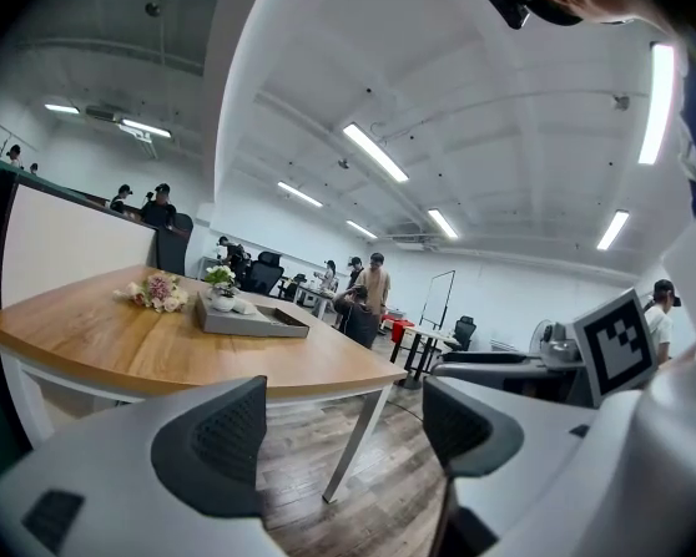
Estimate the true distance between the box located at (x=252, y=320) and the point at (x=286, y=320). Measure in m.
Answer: 0.25m
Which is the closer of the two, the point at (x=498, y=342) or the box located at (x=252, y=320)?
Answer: the box located at (x=252, y=320)
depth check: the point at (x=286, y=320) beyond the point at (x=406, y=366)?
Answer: no
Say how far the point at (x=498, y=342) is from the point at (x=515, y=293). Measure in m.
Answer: 1.24m
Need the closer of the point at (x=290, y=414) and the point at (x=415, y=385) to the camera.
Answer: the point at (x=290, y=414)
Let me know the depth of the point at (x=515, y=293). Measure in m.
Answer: 3.61m
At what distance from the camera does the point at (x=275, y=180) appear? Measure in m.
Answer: 4.76m
